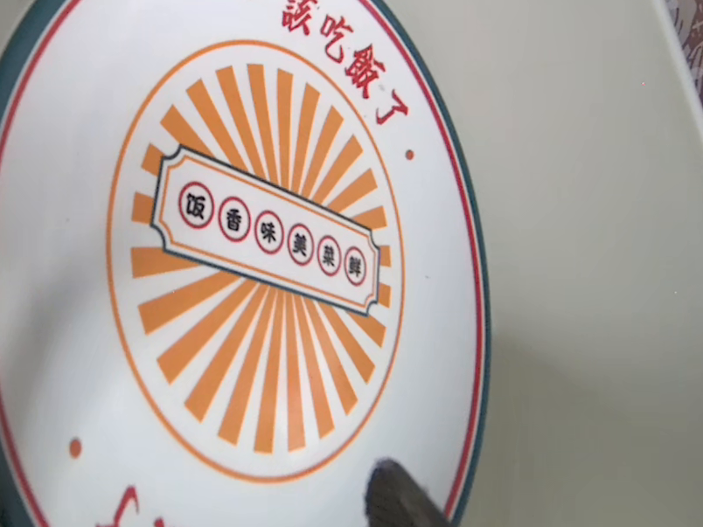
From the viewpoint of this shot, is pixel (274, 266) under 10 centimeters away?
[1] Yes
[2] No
2
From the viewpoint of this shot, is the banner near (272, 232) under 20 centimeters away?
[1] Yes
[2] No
1
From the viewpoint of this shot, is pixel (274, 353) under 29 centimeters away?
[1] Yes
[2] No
1
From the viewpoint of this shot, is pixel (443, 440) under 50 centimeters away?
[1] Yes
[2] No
1
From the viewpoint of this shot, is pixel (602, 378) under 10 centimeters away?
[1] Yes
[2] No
2
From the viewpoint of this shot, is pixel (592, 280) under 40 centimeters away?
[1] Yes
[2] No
1
